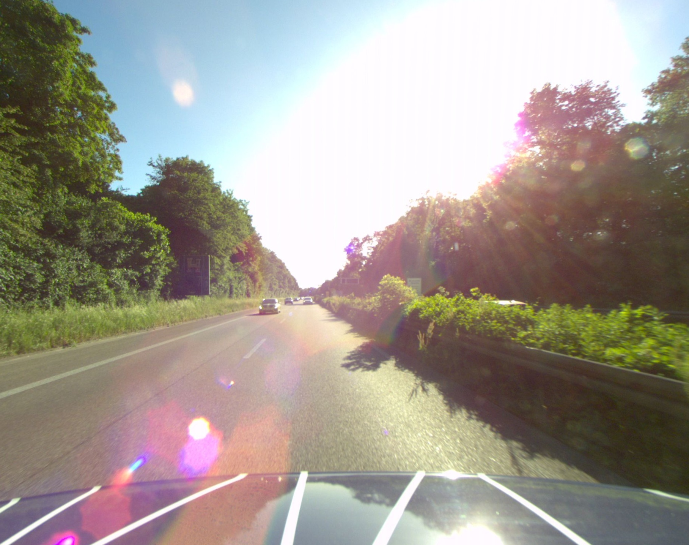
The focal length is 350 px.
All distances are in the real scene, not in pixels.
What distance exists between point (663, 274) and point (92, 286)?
3131cm

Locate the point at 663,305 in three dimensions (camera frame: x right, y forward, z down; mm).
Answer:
(17111, 20997, 1928)

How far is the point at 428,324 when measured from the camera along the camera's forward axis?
340 inches

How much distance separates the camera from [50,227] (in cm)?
1587

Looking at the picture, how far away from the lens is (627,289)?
23776 millimetres

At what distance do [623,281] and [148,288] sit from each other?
34.0 m

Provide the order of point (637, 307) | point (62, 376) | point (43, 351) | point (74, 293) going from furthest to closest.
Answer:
point (637, 307) → point (74, 293) → point (43, 351) → point (62, 376)

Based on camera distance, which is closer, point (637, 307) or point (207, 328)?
point (207, 328)

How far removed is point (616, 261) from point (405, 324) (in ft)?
78.4

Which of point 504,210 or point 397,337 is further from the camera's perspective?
point 504,210

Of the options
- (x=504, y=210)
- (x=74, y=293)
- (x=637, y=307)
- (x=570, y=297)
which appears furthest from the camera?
(x=504, y=210)

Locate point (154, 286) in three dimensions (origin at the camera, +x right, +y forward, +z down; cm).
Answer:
(-1544, 2618, 112)

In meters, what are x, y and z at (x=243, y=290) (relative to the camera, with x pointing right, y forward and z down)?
(-19.15, 62.27, 3.44)

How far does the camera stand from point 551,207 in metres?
34.9

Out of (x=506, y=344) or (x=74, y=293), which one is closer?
(x=506, y=344)

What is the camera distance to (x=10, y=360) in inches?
330

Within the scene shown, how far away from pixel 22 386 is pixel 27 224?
11.0 meters

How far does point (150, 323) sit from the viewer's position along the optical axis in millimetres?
17054

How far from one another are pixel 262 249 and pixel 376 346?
215ft

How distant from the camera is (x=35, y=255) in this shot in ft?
45.5

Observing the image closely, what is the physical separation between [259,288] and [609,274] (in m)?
63.4

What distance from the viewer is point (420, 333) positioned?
9.50m

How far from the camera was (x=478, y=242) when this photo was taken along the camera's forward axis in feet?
162
